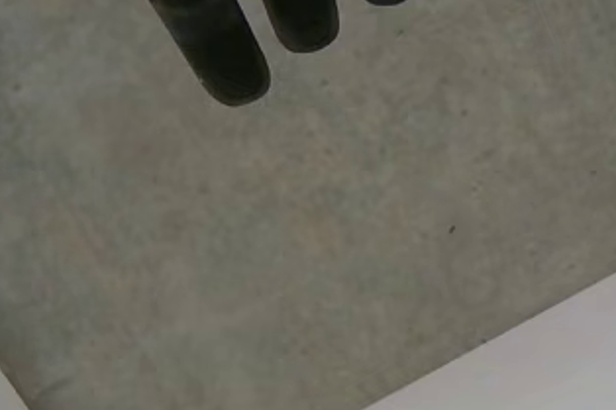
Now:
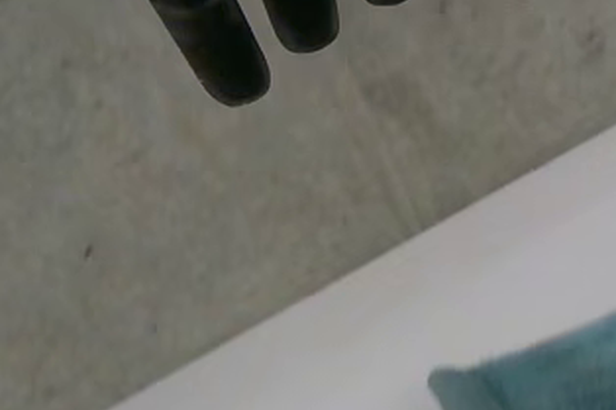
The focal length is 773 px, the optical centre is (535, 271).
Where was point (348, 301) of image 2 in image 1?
out of view
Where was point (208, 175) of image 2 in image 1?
[542, 169]
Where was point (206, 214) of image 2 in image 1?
[539, 201]
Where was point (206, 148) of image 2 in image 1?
[541, 146]
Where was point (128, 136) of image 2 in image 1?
[484, 137]
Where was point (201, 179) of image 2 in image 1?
[536, 172]
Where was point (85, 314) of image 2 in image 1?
[447, 279]
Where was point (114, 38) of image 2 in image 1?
[477, 59]
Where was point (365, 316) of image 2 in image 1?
out of view
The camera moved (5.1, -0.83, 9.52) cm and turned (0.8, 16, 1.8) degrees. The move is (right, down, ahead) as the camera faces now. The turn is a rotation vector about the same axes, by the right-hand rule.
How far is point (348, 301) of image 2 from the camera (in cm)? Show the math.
Same point in image 1: out of view, so can't triangulate
Depth: about 53.8 cm
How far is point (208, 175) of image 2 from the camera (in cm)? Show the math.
Same point in image 1: (542, 169)
Lens distortion: small
With the camera's turn undone = (542, 169) rotated by (-0.8, -16, -1.8) degrees = (318, 180)
Parallax in x = 318 - 208 = 110 px
Pixels from centre = 318 - 535 = -217 px
Depth = (focal length * move right - pixels from centre * move ahead) / parallax = (773 * 5.1 - (-217) * 9.52) / 110 = (3942.3 - (-2065.84)) / 110 = 6008.14 / 110 = 54.6 cm
